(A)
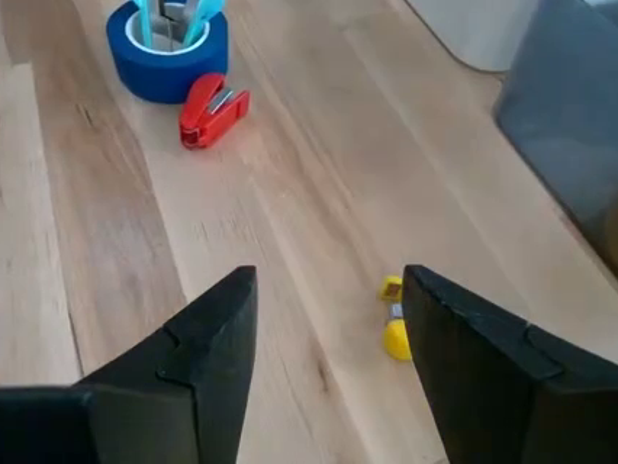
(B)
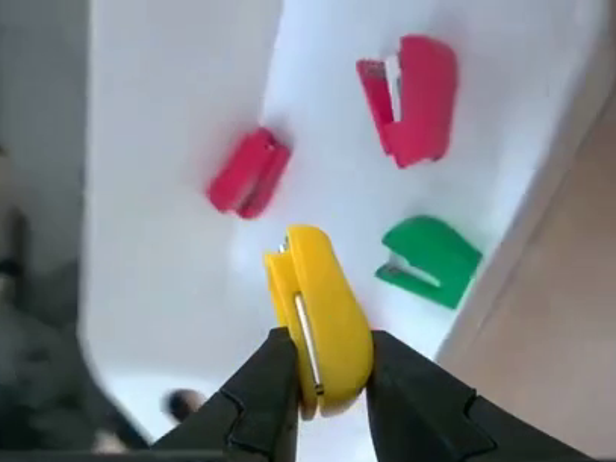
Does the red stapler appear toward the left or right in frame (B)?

Right.

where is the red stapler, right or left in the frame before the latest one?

Left.

